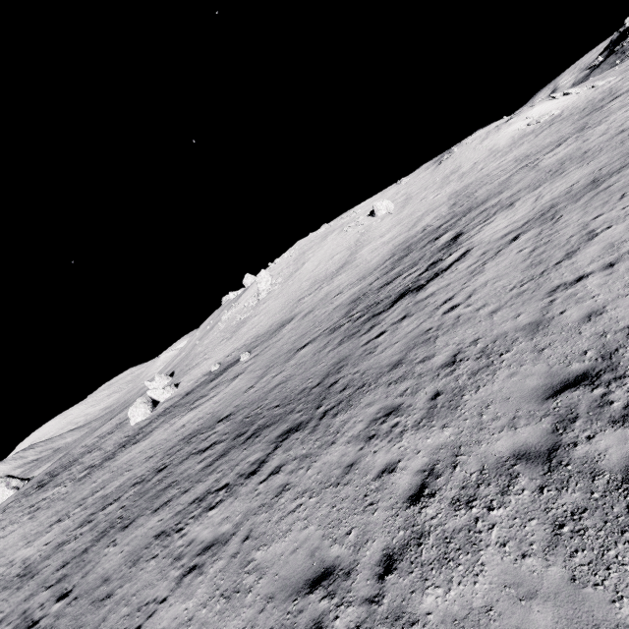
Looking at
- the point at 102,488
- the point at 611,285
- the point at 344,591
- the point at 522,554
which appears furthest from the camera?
the point at 102,488

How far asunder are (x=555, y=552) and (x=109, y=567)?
1313 cm

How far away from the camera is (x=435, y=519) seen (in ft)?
17.0

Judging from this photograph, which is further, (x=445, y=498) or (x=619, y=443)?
(x=445, y=498)

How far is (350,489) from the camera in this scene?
6938mm

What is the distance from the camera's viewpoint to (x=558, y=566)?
3.75 metres

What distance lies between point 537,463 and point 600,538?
1.28 m

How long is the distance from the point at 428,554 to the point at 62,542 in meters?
20.0

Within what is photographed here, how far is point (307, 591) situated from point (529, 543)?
3.69 metres

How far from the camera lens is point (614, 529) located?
375cm

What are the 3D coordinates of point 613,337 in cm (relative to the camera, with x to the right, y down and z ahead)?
(593, 46, 623)

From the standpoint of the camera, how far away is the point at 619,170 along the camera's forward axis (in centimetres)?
1404

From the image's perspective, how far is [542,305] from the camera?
8.66m

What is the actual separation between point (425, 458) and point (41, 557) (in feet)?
67.9

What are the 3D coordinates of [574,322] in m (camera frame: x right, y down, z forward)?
(6.02, 0.19, 7.28)

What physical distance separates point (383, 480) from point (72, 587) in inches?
488

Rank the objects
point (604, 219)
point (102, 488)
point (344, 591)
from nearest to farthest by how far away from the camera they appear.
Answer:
point (344, 591) → point (604, 219) → point (102, 488)

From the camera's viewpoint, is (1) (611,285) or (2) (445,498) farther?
(1) (611,285)

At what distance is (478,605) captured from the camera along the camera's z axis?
3.88m

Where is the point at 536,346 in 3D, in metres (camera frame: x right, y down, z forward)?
(5.19, 0.75, 7.36)

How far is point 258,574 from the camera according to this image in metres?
6.42

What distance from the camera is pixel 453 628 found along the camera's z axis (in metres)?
3.84

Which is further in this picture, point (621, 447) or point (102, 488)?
point (102, 488)
